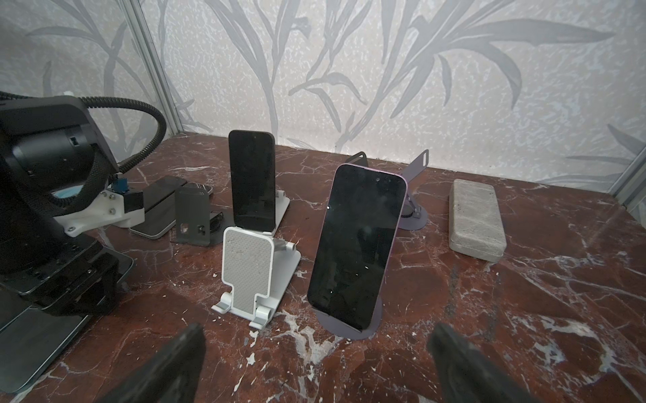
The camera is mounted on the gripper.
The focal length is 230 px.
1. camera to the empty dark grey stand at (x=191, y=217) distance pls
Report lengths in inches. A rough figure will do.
14 inches.
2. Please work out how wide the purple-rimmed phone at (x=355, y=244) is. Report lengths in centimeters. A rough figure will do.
7 centimeters.
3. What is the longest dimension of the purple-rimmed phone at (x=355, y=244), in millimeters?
181 millimeters.
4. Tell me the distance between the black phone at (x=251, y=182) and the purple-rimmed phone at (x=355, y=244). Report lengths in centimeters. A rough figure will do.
20 centimeters.
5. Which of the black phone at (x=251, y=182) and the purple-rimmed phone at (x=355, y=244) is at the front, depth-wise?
The purple-rimmed phone.
